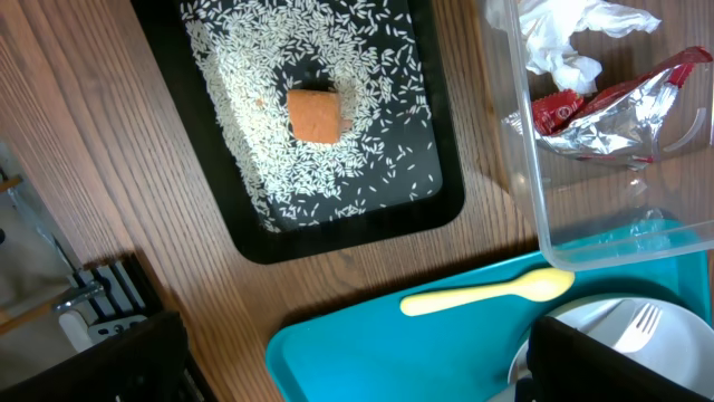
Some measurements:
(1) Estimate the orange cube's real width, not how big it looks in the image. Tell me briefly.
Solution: The orange cube is approximately 3.7 cm in width.
